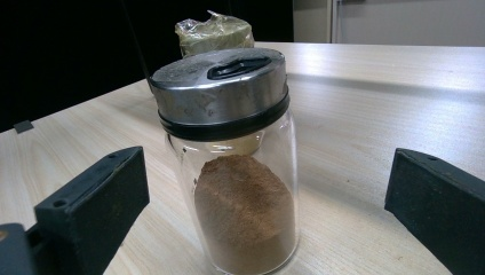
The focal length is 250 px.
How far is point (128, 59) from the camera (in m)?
1.026
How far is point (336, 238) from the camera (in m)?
0.146
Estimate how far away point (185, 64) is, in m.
0.108
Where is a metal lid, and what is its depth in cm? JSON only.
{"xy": [220, 89], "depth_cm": 8.0}
